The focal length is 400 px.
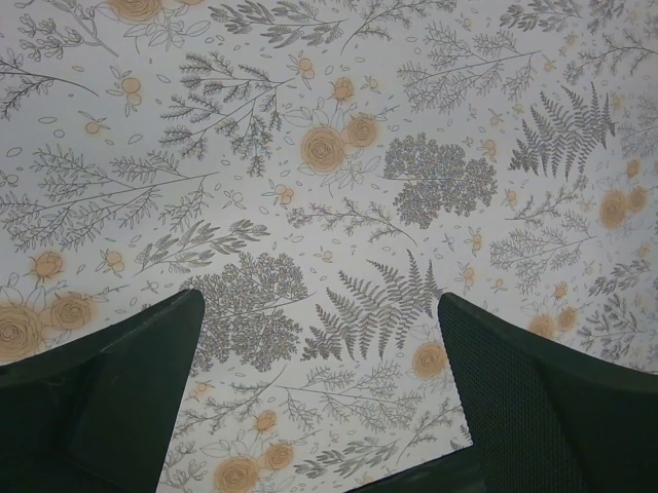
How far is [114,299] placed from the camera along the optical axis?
313mm

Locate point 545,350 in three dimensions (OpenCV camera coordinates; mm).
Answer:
(50, 22, 89)

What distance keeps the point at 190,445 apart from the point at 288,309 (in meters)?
0.144

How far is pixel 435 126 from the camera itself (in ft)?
1.259

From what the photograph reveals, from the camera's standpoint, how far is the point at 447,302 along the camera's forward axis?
137 mm

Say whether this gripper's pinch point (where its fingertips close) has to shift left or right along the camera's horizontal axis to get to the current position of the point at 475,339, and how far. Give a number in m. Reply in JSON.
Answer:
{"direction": "right", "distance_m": 0.045}

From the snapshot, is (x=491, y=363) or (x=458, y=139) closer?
(x=491, y=363)

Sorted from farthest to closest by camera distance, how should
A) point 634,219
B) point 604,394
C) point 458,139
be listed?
1. point 634,219
2. point 458,139
3. point 604,394

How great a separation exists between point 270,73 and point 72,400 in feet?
1.014

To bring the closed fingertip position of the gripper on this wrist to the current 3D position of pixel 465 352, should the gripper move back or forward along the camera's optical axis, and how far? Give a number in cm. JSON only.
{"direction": "back", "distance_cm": 2.9}

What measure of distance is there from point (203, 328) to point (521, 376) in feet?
0.956

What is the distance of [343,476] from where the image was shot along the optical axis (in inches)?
15.72

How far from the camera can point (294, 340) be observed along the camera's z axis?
365 mm

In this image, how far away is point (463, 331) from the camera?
0.122m

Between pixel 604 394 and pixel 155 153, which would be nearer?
pixel 604 394

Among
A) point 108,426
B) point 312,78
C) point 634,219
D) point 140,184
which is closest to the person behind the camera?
point 108,426

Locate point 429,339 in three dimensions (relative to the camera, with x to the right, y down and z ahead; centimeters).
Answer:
(11.1, 9.1, 41.1)

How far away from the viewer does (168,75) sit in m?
0.306

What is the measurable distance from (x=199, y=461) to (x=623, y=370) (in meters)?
0.357

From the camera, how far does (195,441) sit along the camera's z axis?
1.140 ft

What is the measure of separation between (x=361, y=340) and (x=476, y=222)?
6.65 inches

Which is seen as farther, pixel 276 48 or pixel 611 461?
pixel 276 48

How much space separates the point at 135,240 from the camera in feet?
1.027

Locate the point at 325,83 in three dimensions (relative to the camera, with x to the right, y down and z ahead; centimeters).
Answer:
(0.4, -14.3, 34.5)

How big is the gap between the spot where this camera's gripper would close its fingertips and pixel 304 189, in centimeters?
21.4

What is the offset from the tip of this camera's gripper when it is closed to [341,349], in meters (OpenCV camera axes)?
(0.021, 0.076, 0.232)

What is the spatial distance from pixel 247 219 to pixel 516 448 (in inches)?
11.01
